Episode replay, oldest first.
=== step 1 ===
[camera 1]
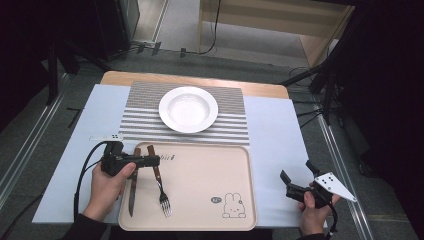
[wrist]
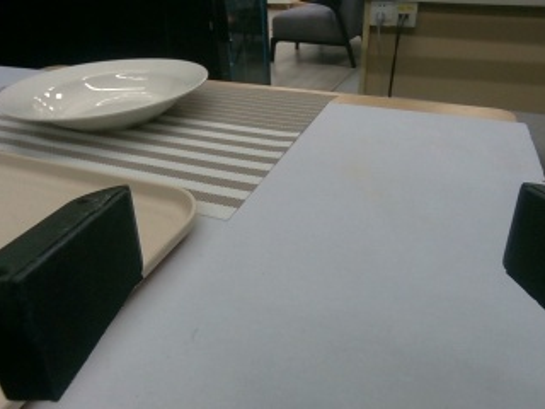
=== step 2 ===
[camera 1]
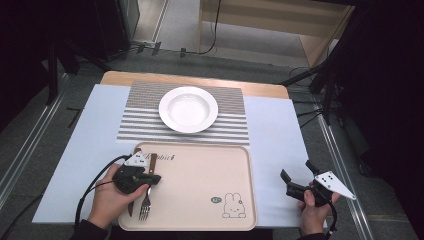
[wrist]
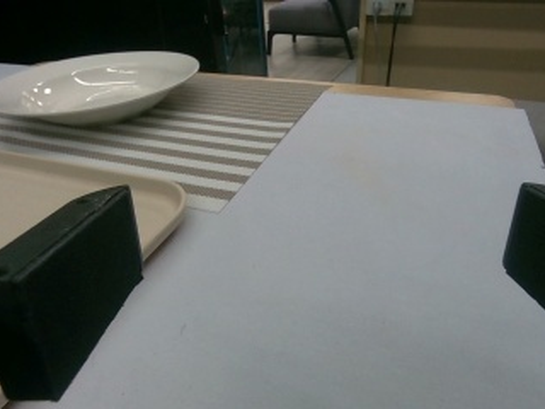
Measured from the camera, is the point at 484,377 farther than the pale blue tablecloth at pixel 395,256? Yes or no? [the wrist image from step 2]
no
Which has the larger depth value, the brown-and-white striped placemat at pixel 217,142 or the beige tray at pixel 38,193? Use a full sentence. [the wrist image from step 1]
Of the brown-and-white striped placemat at pixel 217,142 and the beige tray at pixel 38,193, the one sitting further away is the brown-and-white striped placemat.
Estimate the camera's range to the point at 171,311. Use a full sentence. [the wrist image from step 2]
The distance from the camera to the point at 171,311 is 186 mm.
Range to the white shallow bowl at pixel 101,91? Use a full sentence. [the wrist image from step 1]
The camera sees the white shallow bowl at pixel 101,91 at a depth of 471 mm.
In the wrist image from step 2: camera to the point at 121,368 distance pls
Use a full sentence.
Along the camera's viewing axis, the point at 121,368 is 162 mm out.
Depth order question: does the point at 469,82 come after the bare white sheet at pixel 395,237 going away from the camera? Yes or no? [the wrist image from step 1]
yes
